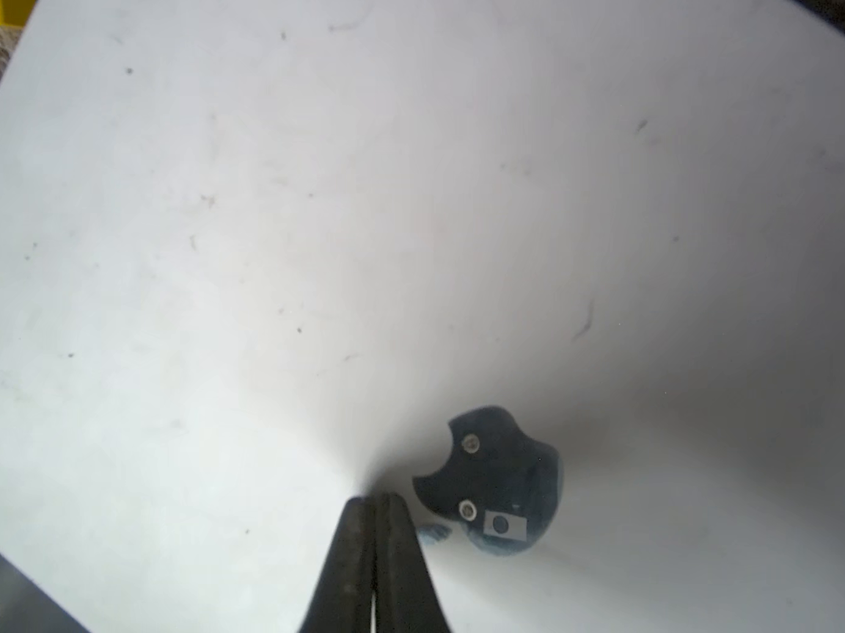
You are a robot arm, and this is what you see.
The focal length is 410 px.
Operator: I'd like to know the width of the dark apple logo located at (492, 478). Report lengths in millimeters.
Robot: Approximately 31 millimeters.
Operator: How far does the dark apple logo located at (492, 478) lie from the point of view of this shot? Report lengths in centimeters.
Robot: Approximately 10.2 centimeters.
